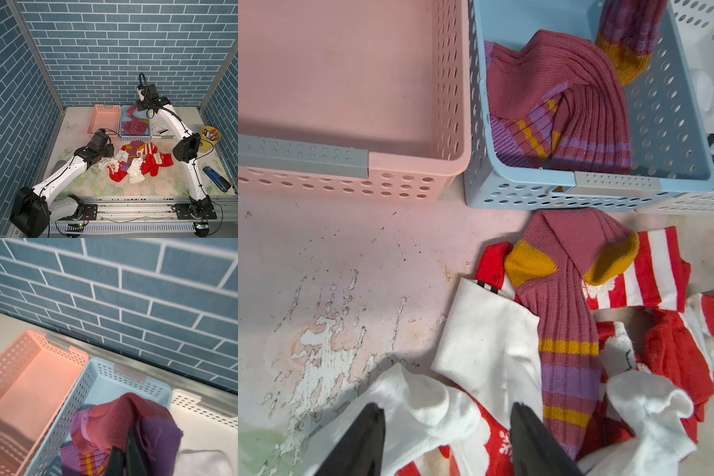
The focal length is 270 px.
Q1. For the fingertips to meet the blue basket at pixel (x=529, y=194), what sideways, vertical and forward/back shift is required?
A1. Right 7.2 cm; up 2.5 cm; forward 17.0 cm.

